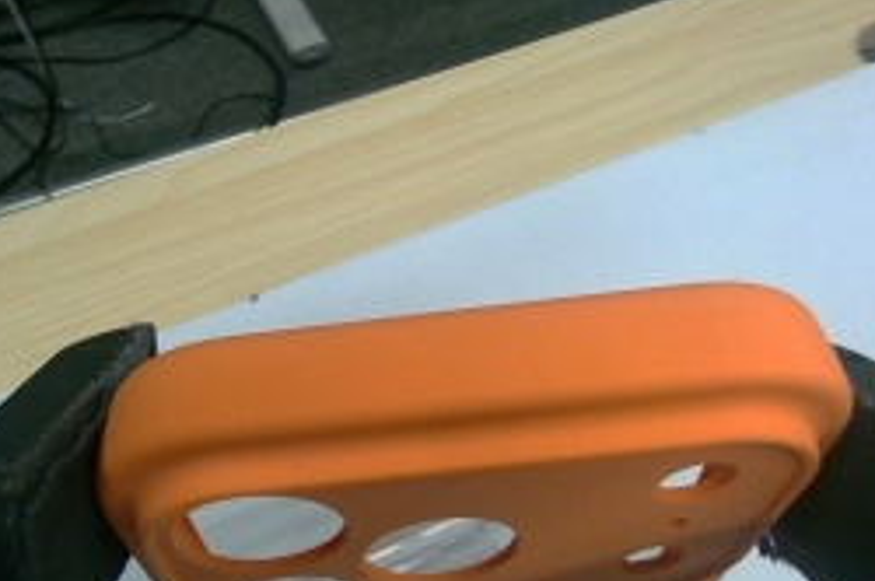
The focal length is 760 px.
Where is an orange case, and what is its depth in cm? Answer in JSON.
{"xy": [516, 418], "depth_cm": 6.7}
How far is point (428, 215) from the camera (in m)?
0.325
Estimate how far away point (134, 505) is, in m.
0.069
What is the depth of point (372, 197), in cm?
33.0
